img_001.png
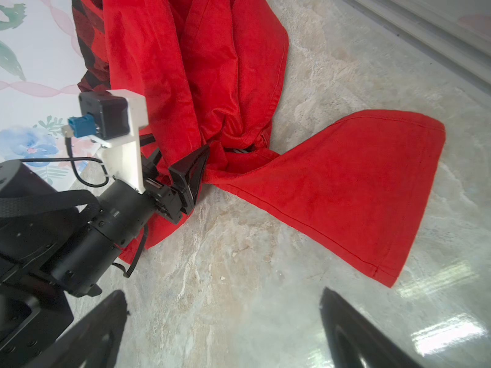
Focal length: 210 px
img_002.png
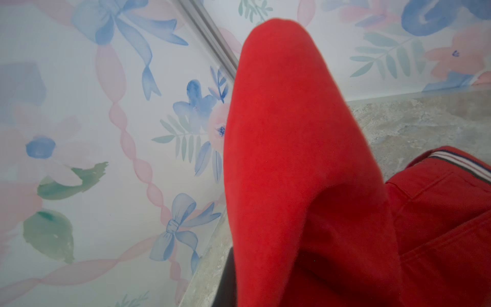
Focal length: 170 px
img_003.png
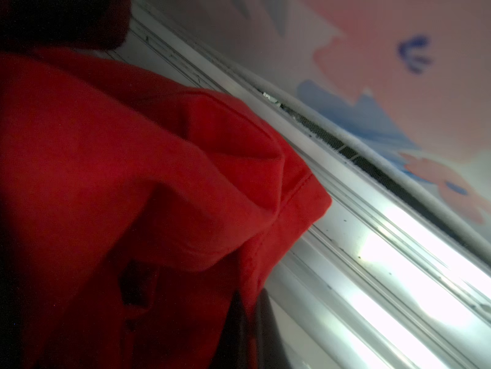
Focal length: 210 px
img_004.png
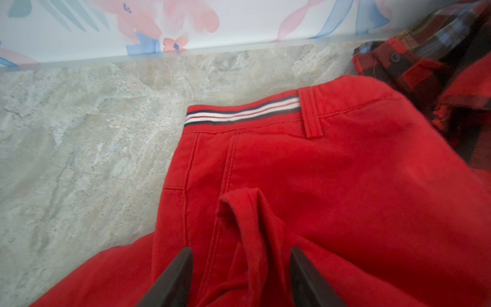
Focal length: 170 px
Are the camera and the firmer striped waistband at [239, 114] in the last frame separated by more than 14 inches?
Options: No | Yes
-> No
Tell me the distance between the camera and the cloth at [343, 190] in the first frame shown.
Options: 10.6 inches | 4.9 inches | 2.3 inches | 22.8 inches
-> 10.6 inches
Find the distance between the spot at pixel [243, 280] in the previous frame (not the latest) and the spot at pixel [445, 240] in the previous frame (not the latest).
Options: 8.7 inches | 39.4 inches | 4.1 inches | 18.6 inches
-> 4.1 inches
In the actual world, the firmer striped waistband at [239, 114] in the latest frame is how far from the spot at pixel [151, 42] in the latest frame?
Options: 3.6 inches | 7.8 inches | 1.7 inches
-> 7.8 inches
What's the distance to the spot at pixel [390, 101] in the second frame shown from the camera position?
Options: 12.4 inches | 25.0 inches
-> 12.4 inches
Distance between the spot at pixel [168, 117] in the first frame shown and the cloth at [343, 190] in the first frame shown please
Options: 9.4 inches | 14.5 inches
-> 9.4 inches
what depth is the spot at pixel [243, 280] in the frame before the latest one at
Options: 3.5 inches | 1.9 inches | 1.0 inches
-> 3.5 inches
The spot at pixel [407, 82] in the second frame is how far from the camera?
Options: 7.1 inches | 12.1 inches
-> 12.1 inches
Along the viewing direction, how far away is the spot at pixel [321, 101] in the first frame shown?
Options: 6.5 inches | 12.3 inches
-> 12.3 inches
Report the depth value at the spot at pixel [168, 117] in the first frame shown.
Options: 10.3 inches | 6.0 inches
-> 10.3 inches
